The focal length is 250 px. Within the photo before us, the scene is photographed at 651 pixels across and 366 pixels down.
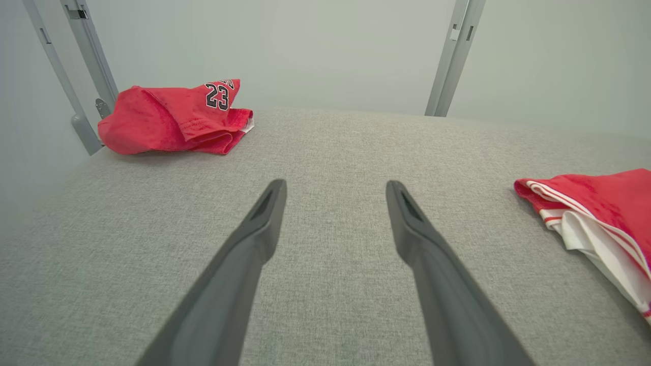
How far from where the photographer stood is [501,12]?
1.998ft

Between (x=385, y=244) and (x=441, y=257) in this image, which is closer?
(x=441, y=257)

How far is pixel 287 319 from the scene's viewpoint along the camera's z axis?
0.168 m

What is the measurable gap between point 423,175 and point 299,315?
0.664 ft

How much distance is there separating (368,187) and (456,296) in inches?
8.21

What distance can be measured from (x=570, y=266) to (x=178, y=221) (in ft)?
1.136

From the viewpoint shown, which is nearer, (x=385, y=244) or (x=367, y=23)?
(x=385, y=244)

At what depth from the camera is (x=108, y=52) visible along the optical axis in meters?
0.692

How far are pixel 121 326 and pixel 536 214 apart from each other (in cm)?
36.7

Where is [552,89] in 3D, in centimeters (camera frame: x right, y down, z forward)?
(67.2, -25.4, 70.7)

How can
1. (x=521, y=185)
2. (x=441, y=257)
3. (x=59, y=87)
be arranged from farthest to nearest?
1. (x=59, y=87)
2. (x=521, y=185)
3. (x=441, y=257)

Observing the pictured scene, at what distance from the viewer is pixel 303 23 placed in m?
0.639

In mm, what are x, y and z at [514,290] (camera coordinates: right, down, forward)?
(147, 89, 187)

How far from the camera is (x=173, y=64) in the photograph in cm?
71.1

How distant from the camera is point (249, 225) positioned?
0.082 metres

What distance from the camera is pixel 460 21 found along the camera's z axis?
624 mm

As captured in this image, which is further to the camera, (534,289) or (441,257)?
(534,289)

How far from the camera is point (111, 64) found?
2.340 ft

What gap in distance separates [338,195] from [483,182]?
0.563 feet

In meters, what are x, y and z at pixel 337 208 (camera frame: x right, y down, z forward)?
(0.013, 0.032, 0.243)

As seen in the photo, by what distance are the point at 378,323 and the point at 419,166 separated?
0.633ft

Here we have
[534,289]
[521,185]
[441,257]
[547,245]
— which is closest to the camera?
[441,257]

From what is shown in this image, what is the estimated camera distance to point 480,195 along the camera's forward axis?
0.265 metres
